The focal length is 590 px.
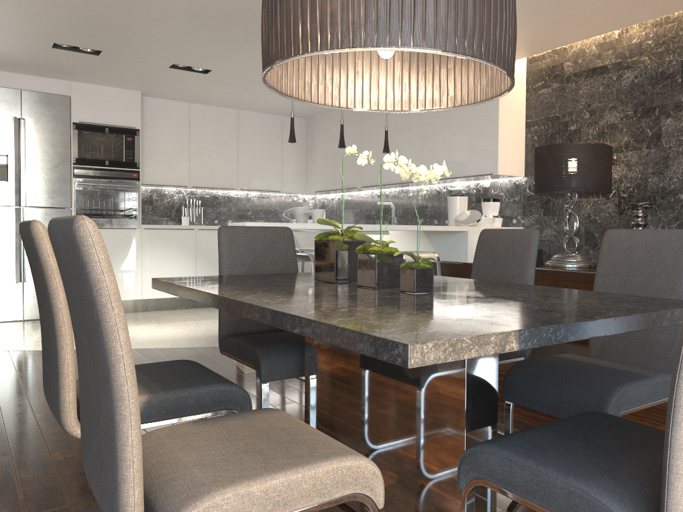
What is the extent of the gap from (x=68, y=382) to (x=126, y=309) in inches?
222

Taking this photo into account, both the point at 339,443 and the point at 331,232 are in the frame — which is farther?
the point at 331,232

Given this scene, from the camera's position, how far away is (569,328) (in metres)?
1.17

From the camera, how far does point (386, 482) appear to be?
1.82 meters

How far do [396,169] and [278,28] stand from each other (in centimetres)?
60

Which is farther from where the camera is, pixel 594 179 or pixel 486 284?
pixel 594 179

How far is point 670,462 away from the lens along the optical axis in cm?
89

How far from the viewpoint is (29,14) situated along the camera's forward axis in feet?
14.9

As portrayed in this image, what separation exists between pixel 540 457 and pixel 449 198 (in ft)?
14.2

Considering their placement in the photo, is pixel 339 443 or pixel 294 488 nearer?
pixel 294 488

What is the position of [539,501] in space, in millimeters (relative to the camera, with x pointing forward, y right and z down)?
(1114, 383, 477)

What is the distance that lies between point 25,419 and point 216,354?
1.64 metres

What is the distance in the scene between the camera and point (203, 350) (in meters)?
4.77

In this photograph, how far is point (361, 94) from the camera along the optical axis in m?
2.05

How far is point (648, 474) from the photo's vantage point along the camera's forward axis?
3.54ft

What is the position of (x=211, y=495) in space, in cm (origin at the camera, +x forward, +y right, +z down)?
(106, -22, 42)

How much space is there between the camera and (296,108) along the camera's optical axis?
297 inches

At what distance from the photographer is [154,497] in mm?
1124

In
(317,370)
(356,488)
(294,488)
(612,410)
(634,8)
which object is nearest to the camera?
(294,488)

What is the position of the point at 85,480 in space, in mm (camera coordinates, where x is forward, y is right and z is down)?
(2341, -953, 841)

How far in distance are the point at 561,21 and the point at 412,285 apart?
3.32 metres

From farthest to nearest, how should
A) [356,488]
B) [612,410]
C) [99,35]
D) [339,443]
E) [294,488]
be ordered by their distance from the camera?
[99,35]
[612,410]
[339,443]
[356,488]
[294,488]

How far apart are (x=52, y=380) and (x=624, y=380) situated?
1638 mm
